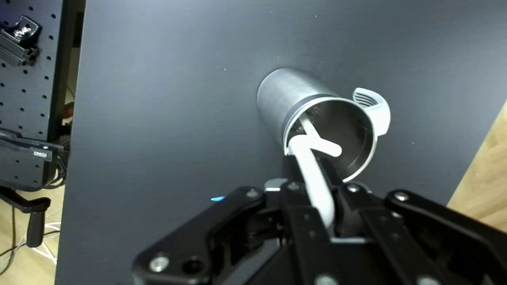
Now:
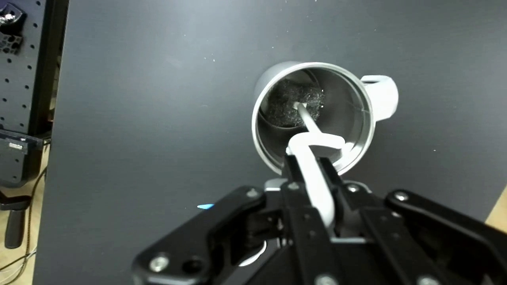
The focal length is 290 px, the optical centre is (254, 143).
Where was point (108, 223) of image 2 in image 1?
[128, 218]
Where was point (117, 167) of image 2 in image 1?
[136, 167]
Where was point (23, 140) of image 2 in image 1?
[45, 148]
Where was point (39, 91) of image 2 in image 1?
[56, 100]
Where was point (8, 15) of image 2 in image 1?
[24, 28]
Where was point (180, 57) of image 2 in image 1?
[194, 66]
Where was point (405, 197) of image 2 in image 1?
on the gripper
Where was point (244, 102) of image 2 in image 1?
[253, 105]
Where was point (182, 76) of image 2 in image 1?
[196, 84]
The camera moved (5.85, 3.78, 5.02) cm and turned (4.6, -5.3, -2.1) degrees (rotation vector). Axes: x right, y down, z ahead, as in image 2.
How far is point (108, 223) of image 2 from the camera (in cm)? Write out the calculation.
In image 1: (128, 218)
Lens distortion: small
With the camera's turn undone = (128, 218) rotated by (-4.6, 5.3, 2.1) degrees = (153, 236)
Disparity in x = 153 - 108 = 45 px
Pixels from centre = 153 - 254 = -101 px
Depth = (focal length * move right - pixels from centre * move ahead) / disparity = (290 * 5.85 - (-101) * 5.02) / 45 = (1696.5 - (-507.02)) / 45 = 2203.52 / 45 = 49.0 cm
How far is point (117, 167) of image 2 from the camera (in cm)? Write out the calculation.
In image 1: (136, 167)
Lens distortion: small
With the camera's turn undone = (136, 167) rotated by (-4.6, 5.3, 2.1) degrees = (164, 186)
Disparity in x = 164 - 117 = 47 px
Pixels from centre = 164 - 254 = -90 px
Depth = (focal length * move right - pixels from centre * move ahead) / disparity = (290 * 5.85 - (-90) * 5.02) / 47 = (1696.5 - (-451.8)) / 47 = 2148.3 / 47 = 45.7 cm
